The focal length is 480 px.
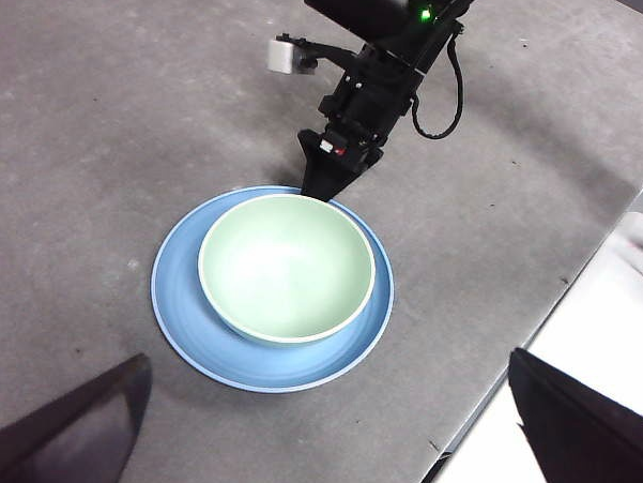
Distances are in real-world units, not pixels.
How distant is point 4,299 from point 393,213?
352 mm

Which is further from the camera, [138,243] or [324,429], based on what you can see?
[138,243]

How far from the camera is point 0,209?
446mm

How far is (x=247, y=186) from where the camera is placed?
50.0 cm

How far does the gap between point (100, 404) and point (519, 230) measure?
48.2 cm

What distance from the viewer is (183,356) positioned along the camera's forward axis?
36.6 cm

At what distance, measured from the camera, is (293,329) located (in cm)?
40.5

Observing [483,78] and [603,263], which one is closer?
[603,263]

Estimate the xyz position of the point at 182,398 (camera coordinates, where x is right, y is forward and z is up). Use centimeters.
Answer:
(-10.4, 36.7, -11.8)

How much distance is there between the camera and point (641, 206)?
55.5 centimetres

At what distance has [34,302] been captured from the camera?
0.397 m

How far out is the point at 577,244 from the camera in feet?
1.659

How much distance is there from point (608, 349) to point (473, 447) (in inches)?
6.53

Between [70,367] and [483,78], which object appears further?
[483,78]

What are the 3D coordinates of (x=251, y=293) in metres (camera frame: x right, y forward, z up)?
(-0.060, 0.421, -0.046)

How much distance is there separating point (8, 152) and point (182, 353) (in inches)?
11.47

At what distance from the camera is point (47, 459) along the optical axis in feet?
0.277

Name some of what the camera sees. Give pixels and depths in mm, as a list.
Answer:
- plate (179, 301): 407 mm
- bowl (288, 270): 440 mm
